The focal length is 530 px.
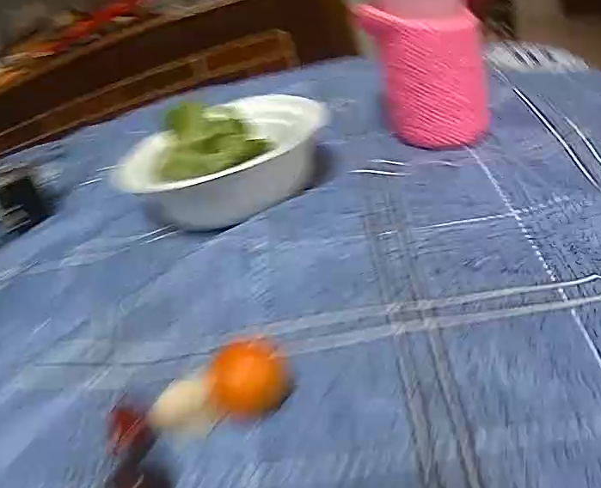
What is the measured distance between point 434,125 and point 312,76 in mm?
243

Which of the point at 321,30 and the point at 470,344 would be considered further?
the point at 321,30

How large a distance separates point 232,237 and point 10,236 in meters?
0.264

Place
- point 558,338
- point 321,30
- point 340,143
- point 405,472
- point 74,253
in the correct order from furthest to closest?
1. point 321,30
2. point 340,143
3. point 74,253
4. point 558,338
5. point 405,472

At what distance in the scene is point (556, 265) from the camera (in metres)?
0.265

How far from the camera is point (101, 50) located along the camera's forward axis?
112.4cm

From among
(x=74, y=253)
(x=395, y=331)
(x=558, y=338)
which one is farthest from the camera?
(x=74, y=253)

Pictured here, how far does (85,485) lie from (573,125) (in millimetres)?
423

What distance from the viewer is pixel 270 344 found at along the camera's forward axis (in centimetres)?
26.3

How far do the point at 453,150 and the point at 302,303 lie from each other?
0.632ft

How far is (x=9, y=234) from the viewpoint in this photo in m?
0.463

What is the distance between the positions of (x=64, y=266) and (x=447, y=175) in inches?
11.67

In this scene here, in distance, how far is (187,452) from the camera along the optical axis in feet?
0.706

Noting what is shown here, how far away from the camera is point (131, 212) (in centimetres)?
43.1

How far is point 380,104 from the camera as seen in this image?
495mm

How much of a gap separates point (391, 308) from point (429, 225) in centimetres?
7.7

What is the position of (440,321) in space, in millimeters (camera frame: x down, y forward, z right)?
(35, 250, 69)

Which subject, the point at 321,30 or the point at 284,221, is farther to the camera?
the point at 321,30

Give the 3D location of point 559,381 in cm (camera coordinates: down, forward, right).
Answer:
(5.2, 20.3, 11.3)

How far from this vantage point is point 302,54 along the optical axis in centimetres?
116.0

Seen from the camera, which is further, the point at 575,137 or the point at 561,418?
the point at 575,137

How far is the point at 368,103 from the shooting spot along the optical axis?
503 millimetres

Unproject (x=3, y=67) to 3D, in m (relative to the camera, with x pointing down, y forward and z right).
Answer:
(-0.528, 1.211, -0.754)
